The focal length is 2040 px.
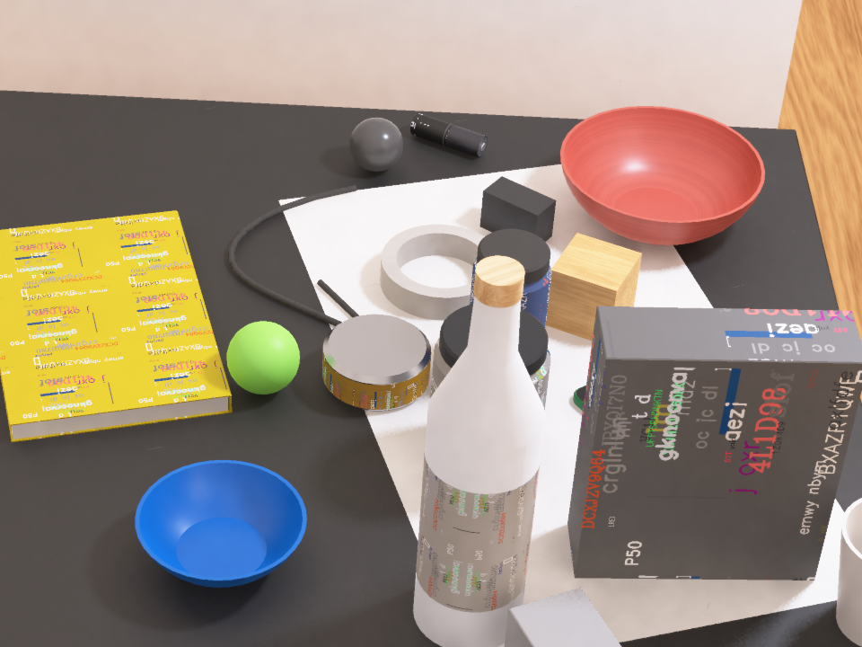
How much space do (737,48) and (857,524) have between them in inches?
28.63

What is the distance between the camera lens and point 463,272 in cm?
173.0

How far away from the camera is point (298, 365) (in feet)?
5.19

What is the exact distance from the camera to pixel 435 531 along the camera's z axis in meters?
1.34

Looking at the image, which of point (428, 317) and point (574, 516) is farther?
point (428, 317)

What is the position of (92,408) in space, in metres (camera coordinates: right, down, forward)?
(-0.256, 0.064, 1.544)

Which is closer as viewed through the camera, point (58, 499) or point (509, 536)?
point (509, 536)

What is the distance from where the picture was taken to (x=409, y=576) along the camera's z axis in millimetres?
1450

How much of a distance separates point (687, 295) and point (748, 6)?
15.73 inches

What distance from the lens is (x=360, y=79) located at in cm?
204.1

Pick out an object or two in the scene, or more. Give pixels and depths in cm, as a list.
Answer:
- book [104,328]: 161.8 cm
- box [712,442]: 137.8 cm

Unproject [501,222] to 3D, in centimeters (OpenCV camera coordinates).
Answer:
(6.1, -8.8, 176.4)

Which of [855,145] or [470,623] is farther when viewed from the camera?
[855,145]

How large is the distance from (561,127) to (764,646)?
65.3 centimetres

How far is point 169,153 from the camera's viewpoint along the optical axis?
1.84 meters

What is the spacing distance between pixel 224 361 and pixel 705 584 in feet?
1.40

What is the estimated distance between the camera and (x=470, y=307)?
1500 mm

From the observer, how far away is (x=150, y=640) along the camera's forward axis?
139.0 centimetres
